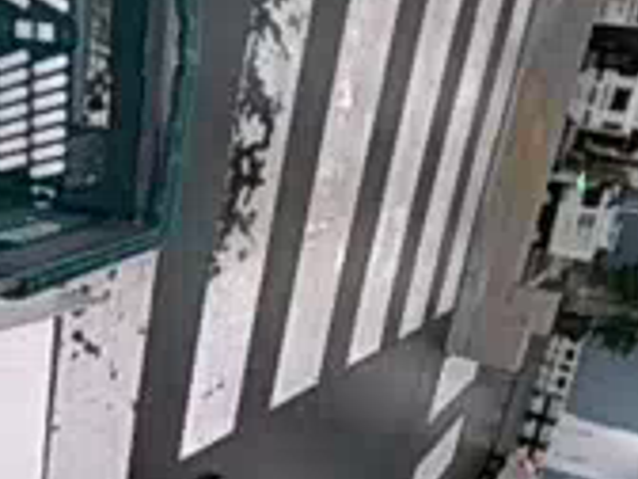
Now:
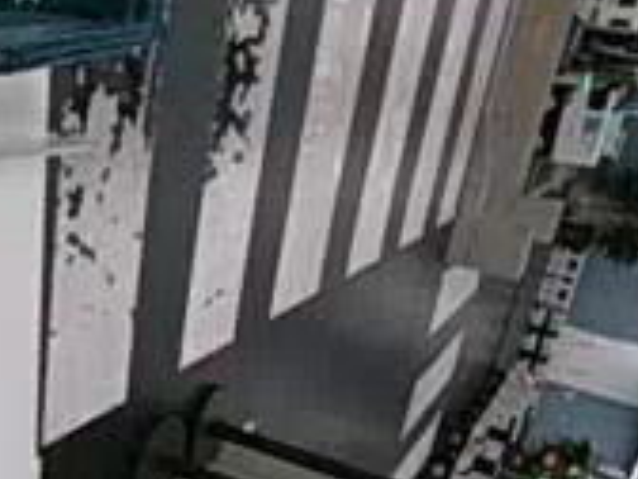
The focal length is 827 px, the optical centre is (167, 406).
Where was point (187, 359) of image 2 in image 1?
[188, 449]
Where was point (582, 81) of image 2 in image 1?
[577, 180]
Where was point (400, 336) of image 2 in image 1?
[399, 424]
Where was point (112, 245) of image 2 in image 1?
[116, 341]
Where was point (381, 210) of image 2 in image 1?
[382, 302]
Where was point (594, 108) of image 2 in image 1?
[588, 205]
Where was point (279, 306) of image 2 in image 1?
[279, 396]
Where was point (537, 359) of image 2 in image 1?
[536, 446]
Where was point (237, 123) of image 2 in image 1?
[242, 222]
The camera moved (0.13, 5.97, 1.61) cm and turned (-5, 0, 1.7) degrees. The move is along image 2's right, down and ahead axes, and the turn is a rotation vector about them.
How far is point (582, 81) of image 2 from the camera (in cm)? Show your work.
Match in image 1: (577, 180)
Lens distortion: small
With the camera's turn undone = (577, 180) rotated by (5, 0, -1.7) degrees = (581, 88)
Parallax in y = 88 - 81 = 7 px, too small to triangulate
Depth by eye ≈ 786.3 cm
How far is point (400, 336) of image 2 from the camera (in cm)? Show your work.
Match in image 1: (399, 424)
Lens distortion: small
With the camera's turn undone = (399, 424) rotated by (5, 0, -1.7) degrees = (399, 345)
Parallax in y = 345 - 336 = 9 px, too small to triangulate
Depth by eye ≈ 572.5 cm
